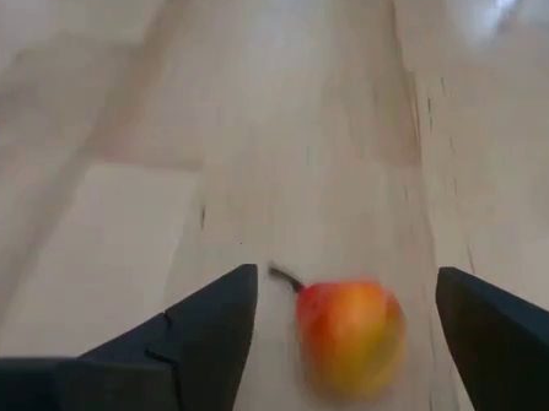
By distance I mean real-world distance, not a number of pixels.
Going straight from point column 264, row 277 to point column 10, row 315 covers 7.5cm.
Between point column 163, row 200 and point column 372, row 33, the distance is 16.3cm.
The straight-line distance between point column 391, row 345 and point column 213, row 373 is 5.1cm.
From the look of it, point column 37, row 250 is 13.6cm from the camera.
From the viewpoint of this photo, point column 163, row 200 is 15.2cm away.
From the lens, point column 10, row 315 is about 12.4cm away.
